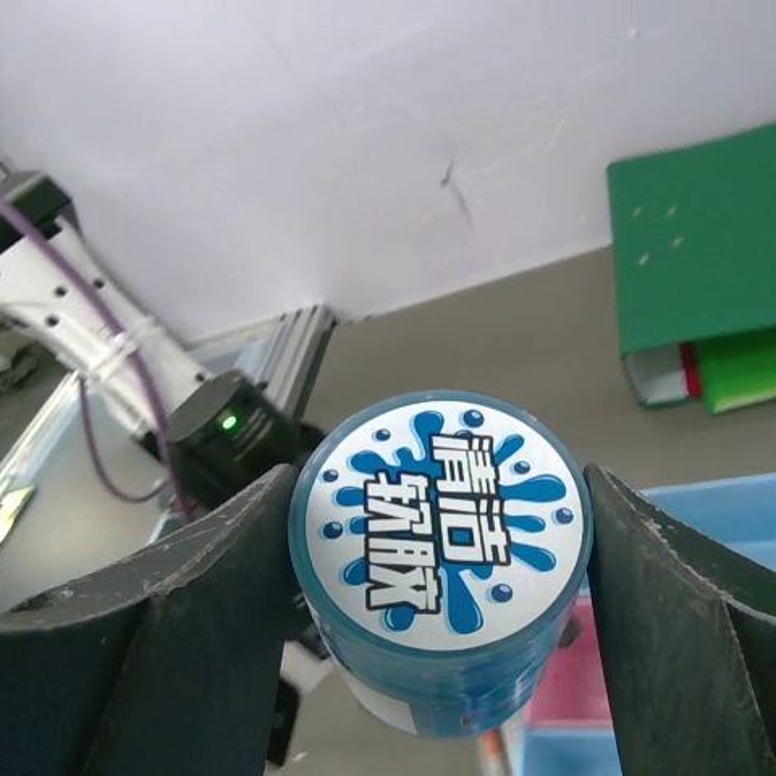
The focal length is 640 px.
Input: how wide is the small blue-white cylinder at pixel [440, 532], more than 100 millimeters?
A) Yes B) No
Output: B) No
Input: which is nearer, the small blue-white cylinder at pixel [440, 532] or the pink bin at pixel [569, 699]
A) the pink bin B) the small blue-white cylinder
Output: B) the small blue-white cylinder
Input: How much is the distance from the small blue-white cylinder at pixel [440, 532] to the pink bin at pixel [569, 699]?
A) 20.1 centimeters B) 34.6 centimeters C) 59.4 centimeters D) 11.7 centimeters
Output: B) 34.6 centimeters
